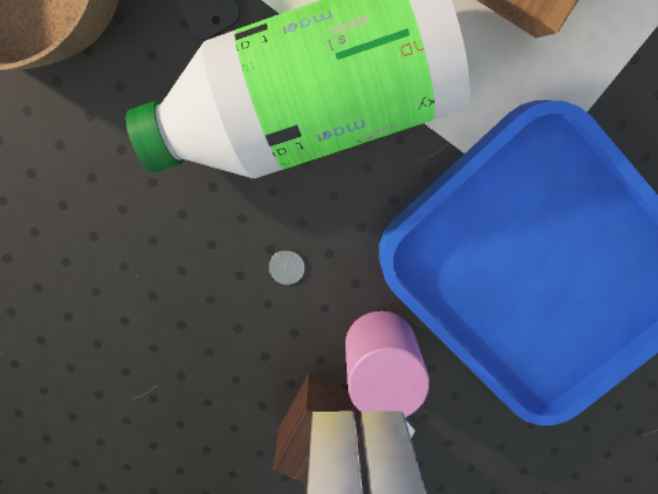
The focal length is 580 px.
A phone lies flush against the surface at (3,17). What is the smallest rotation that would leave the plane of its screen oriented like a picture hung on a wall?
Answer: around 90°
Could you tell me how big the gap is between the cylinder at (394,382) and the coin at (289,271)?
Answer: around 3.9 cm
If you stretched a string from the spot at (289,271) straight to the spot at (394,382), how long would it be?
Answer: around 8.1 cm
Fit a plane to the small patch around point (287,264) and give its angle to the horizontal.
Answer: around 0°
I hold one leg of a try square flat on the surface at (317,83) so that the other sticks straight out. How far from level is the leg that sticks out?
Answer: around 89°
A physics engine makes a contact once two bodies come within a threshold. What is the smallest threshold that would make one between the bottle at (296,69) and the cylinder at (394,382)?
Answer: around 9.3 cm
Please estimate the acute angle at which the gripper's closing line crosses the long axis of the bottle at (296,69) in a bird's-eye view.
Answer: around 19°
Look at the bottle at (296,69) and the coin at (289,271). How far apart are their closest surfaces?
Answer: around 5.0 cm
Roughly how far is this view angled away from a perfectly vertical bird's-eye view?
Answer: around 15°
